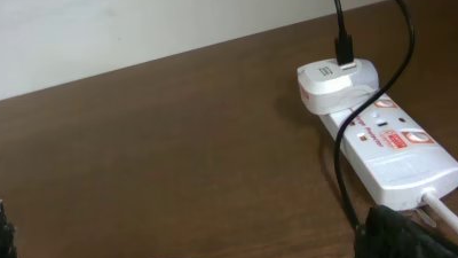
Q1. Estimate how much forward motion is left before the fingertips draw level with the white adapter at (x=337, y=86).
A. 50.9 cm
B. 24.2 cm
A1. B. 24.2 cm

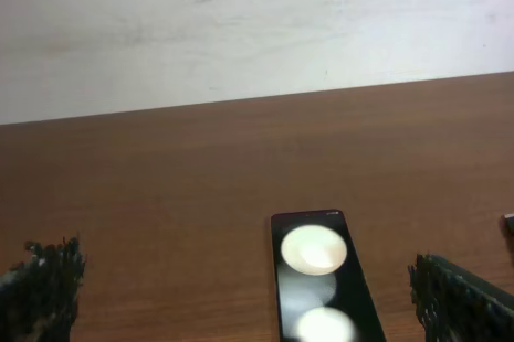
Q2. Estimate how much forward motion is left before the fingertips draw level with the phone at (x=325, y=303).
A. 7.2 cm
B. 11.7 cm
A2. B. 11.7 cm

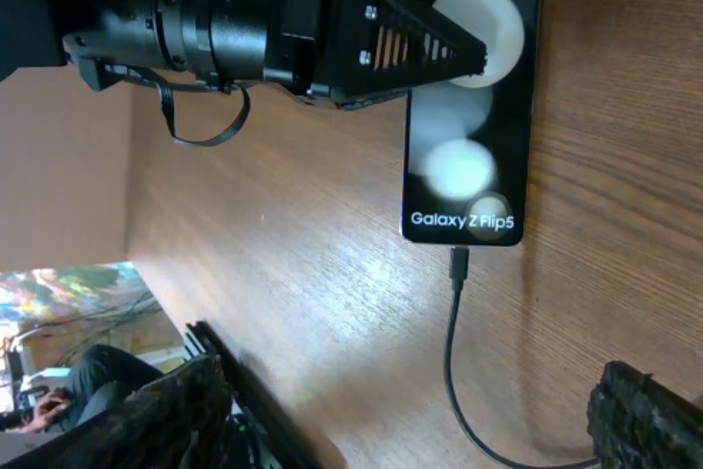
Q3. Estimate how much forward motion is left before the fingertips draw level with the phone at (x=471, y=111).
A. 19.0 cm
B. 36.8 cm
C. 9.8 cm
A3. A. 19.0 cm

